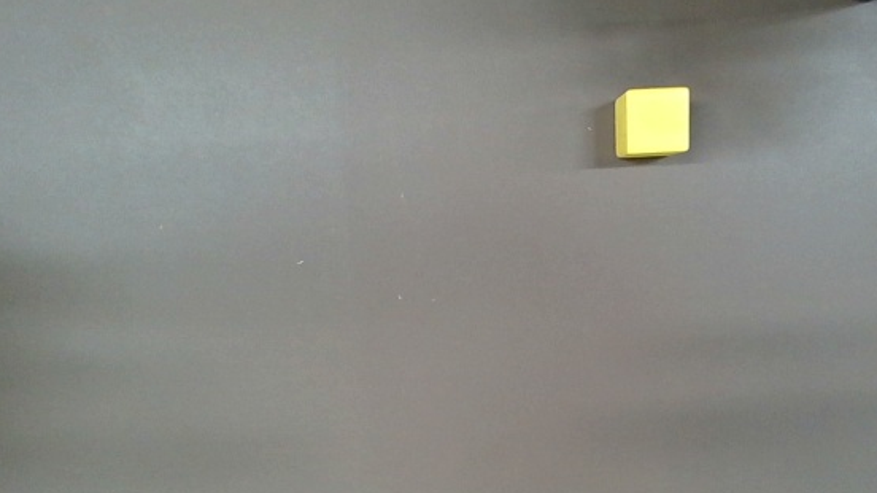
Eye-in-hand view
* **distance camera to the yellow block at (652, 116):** 0.484 m
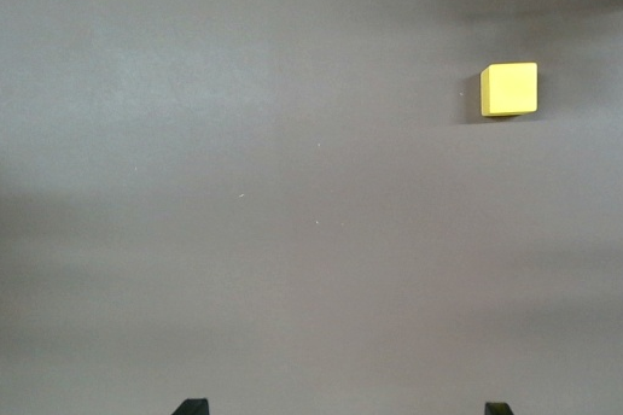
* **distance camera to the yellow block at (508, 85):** 0.484 m
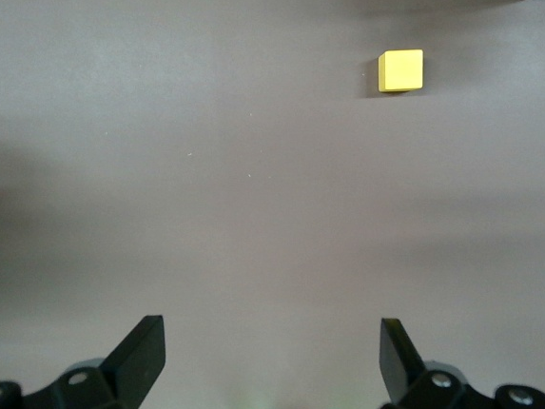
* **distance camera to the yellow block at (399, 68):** 0.484 m
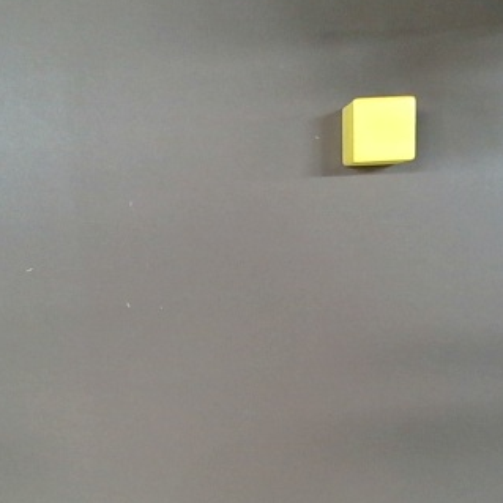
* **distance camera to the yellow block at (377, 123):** 0.483 m
